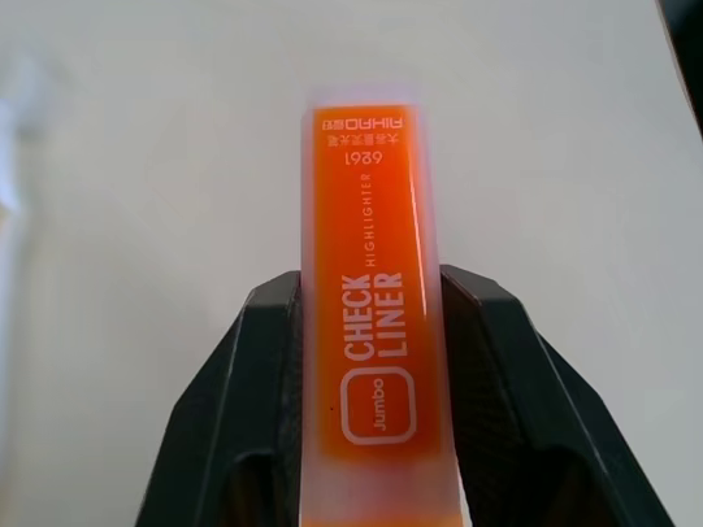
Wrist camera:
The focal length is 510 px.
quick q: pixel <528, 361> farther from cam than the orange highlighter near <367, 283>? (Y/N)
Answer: N
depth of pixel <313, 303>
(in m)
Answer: 0.087
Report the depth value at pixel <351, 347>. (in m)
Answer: 0.084
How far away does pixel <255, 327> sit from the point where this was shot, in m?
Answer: 0.074
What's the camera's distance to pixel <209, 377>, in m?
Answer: 0.067
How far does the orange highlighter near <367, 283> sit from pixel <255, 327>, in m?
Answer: 0.021
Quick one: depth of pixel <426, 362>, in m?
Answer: 0.083
